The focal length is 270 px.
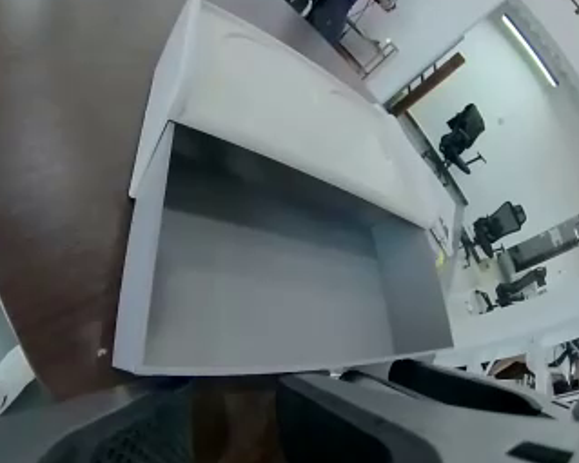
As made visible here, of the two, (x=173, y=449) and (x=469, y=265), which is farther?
(x=469, y=265)

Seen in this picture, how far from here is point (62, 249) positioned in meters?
0.11

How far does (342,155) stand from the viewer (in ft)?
0.62

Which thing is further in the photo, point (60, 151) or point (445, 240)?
point (445, 240)

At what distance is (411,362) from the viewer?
172 millimetres

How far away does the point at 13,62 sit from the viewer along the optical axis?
122mm

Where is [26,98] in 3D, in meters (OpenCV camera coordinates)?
(-0.174, -0.096, 0.122)

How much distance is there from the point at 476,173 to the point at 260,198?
5.12 m

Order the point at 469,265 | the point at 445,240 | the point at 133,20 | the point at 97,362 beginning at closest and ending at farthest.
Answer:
the point at 97,362
the point at 133,20
the point at 445,240
the point at 469,265

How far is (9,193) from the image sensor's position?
0.10 metres

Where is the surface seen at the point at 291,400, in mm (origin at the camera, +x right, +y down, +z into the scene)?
(3, 57, 84)

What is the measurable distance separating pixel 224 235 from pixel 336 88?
17.8cm

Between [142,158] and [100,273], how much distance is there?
7.2cm

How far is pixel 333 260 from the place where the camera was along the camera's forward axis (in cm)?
23.7

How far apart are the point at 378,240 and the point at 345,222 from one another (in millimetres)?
49

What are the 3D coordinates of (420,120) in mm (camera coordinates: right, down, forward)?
(2203, -1812, 4330)

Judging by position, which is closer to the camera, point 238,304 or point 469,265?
point 238,304

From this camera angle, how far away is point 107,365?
0.10 metres

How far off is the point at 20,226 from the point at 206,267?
10.7 centimetres

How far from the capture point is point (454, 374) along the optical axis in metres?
0.16

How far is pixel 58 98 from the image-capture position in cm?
14.0

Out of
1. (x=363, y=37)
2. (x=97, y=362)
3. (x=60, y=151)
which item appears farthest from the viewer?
(x=363, y=37)

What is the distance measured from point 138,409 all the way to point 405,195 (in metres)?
0.24
